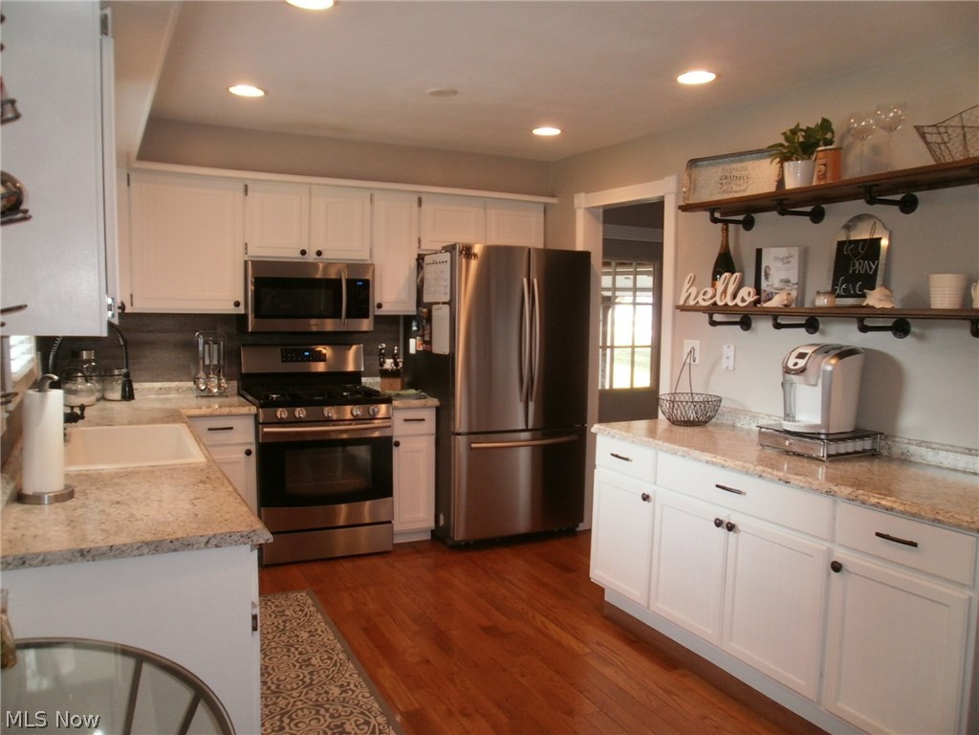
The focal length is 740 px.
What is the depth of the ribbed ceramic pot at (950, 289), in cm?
257.1
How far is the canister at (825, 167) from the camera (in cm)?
299.0
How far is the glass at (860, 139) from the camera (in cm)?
275.6
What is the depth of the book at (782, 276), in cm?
322.2
